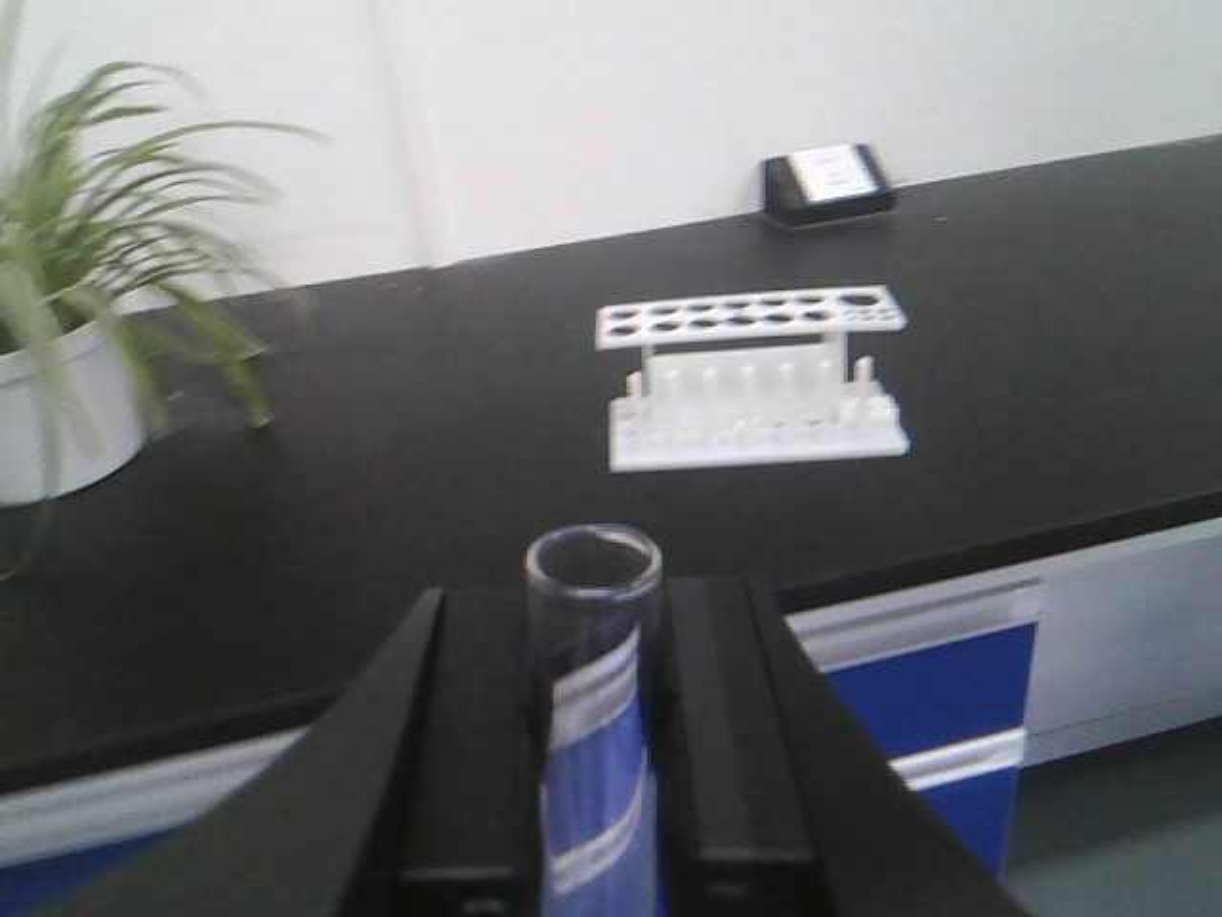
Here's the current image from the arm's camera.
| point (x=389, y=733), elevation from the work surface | 31.4 centimeters |
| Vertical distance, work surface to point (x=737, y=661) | 30.6 centimeters |
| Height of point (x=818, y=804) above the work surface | 31.1 centimeters |
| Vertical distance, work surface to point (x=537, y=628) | 30.7 centimeters |
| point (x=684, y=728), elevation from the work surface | 30.9 centimeters |
